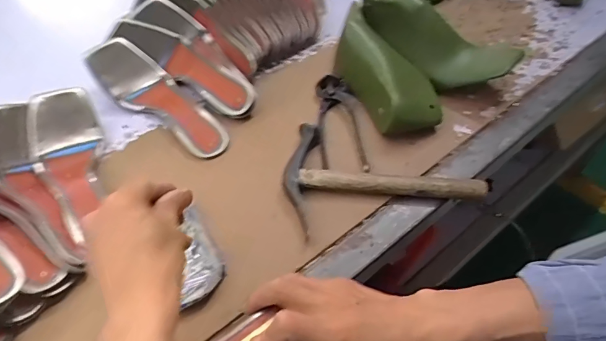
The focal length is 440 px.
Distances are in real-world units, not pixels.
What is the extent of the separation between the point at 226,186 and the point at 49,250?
19.2 cm

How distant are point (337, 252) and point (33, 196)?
0.338 metres

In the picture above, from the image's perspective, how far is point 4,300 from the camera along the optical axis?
0.389m

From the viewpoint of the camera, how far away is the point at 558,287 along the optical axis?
0.348m

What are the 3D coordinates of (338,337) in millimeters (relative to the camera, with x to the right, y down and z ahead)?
(26, 123, 320)

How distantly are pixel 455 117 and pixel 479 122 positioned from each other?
0.030 m

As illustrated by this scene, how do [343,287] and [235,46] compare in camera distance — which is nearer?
[343,287]

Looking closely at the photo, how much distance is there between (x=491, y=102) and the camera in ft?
1.867

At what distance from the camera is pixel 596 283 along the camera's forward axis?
0.340 m

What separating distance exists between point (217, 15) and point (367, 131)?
0.297 meters

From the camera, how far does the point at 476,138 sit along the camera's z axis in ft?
1.749

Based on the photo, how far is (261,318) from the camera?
0.348 metres

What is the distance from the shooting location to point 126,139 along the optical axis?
58.1 cm

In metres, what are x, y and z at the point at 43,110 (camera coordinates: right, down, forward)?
(-0.322, -0.075, 0.539)

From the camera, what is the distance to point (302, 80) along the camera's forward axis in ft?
1.997

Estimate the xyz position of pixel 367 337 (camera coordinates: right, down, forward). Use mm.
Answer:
(48, 124, 323)

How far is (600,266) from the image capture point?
13.76 inches

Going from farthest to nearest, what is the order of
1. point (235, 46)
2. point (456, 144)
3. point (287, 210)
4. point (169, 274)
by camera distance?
point (235, 46) > point (456, 144) > point (287, 210) > point (169, 274)

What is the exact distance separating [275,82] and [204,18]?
0.152 m

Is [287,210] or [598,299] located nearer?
[598,299]

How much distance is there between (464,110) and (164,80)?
0.420m

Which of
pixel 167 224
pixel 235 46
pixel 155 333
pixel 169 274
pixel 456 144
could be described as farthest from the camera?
pixel 235 46

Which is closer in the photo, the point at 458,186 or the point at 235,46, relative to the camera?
the point at 458,186
